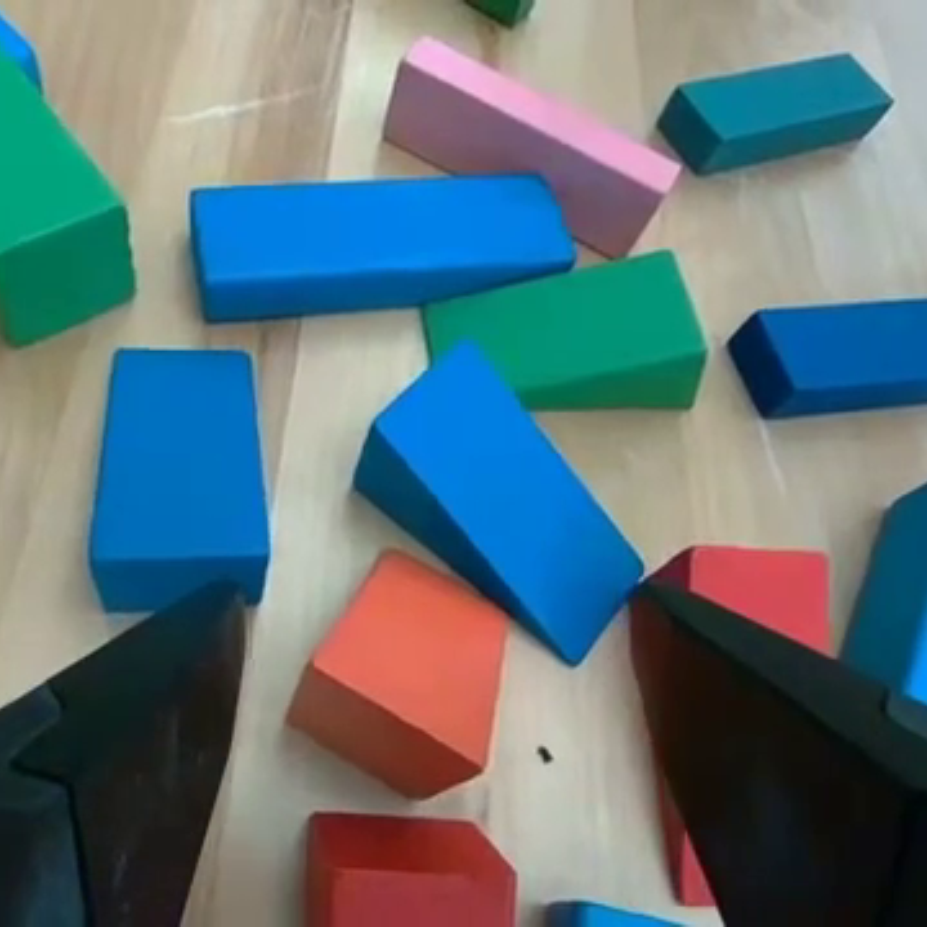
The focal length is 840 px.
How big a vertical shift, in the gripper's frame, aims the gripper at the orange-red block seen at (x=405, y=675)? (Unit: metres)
0.019 meters down.
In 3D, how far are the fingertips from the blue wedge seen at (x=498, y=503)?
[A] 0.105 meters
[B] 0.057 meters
B
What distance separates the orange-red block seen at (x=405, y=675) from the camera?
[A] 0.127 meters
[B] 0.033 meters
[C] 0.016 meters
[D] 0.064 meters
A
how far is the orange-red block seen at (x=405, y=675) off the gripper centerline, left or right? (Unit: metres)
0.004 meters to the left.
